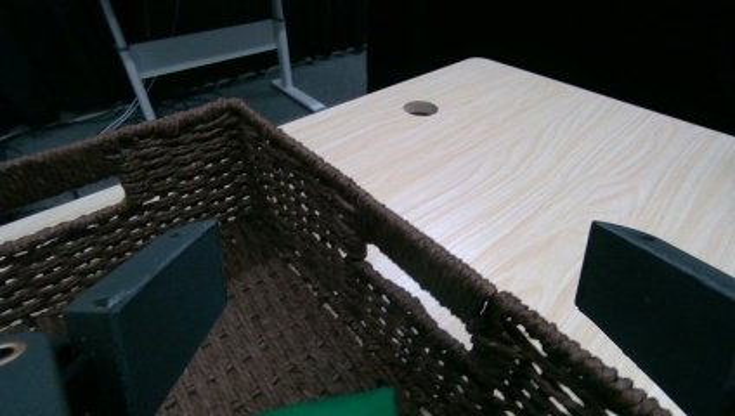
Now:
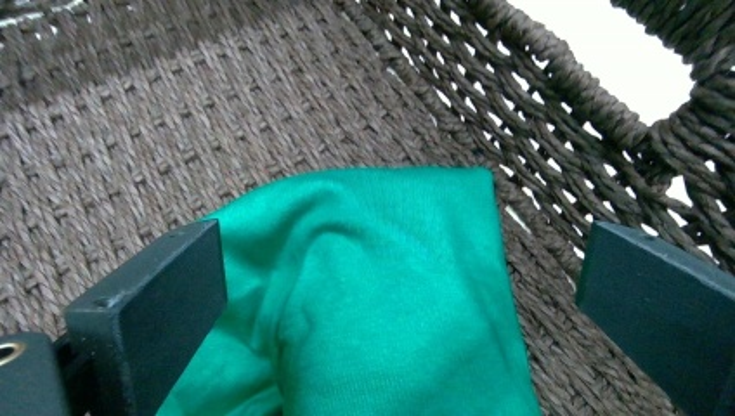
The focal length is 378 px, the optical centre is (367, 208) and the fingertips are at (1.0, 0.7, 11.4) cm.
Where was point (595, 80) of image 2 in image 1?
[435, 324]
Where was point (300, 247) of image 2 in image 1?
out of view
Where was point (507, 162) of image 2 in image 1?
[412, 372]
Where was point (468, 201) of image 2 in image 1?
out of view
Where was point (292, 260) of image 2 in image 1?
out of view
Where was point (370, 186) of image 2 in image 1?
out of view
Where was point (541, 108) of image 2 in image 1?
[418, 338]
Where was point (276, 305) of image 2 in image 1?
out of view
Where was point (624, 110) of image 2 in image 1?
[454, 343]
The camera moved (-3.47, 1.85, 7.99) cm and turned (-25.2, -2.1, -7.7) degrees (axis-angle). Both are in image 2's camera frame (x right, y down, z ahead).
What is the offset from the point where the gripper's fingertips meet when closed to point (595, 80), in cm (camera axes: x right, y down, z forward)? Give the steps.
In image 1: (435, 324)
Lens distortion: small
With the camera's turn undone = (435, 324) rotated by (25.2, 2.1, 7.7) degrees = (442, 163)
Parallax in x = 442 - 595 = -153 px
Pixels from centre = 442 - 367 = 75 px
Depth = (focal length * move right - pixels from centre * move ahead) / parallax = (378 * (-3.47) - 75 * 7.99) / (-153) = (-1311.66 - 599.25) / (-153) = -1910.91 / (-153) = 12.5 cm
Right of the camera = (x - centre x) * depth / focal length = (595 - 367) * 12.5 / 378 = 7.5 cm
Down from the camera = (y - centre y) * depth / focal length = (80 - 208) * 12.5 / 378 = -4.2 cm
Offset = (right, down, depth) - fingertips = (7.5, -4.2, 12.5) - (1.0, 0.7, 11.4) = (6.5, -4.9, 1.1) cm
Between the fingers? no
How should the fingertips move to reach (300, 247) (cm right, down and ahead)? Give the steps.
In image 1: out of view, so can't triangulate
Estimated depth: about 12.6 cm
Right of the camera = (x - centre x) * depth / focal length = (300 - 367) * 12.6 / 378 = -2.2 cm
Down from the camera = (y - centre y) * depth / focal length = (247 - 208) * 12.6 / 378 = 1.3 cm
Offset = (right, down, depth) - fingertips = (-2.2, 1.3, 12.6) - (1.0, 0.7, 11.4) = (-3.2, 0.6, 1.2) cm
Between the fingers? maybe
